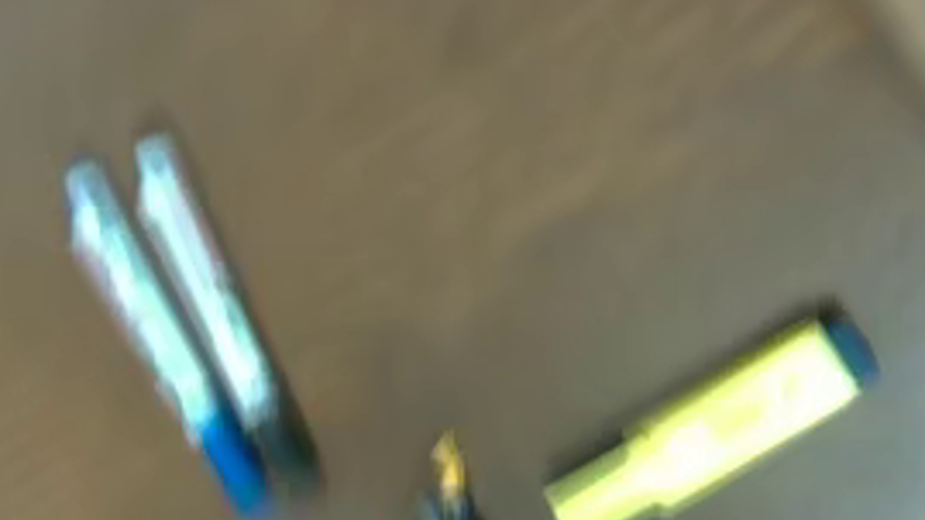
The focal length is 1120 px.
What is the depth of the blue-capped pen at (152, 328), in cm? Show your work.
Physical size ≈ 15.1 cm
Edge pixels: (70, 174), (254, 517)
Size in pixels = √((254 - 70)² + (517 - 174)²) = 389 px
Depth = focal length · physical size / size in pixels = 1120 · 15.1 / 389 = 43.5 cm
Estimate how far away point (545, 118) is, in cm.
37.6
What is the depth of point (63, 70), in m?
0.43
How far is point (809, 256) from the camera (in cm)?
35.6
